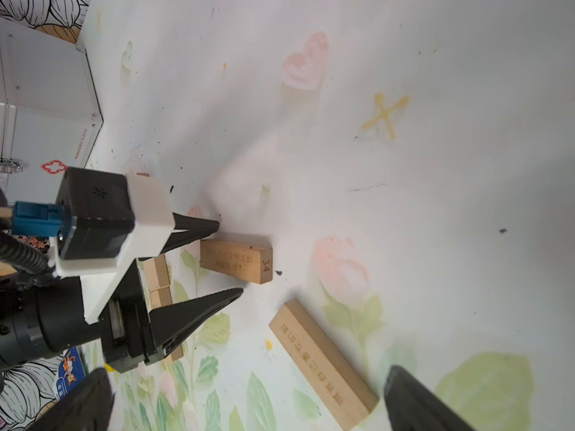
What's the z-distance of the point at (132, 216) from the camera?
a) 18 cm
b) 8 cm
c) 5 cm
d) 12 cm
d) 12 cm
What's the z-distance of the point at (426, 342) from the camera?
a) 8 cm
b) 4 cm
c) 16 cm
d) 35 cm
c) 16 cm
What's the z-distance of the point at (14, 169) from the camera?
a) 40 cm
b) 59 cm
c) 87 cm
a) 40 cm
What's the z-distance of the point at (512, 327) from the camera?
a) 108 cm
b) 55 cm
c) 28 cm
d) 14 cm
d) 14 cm
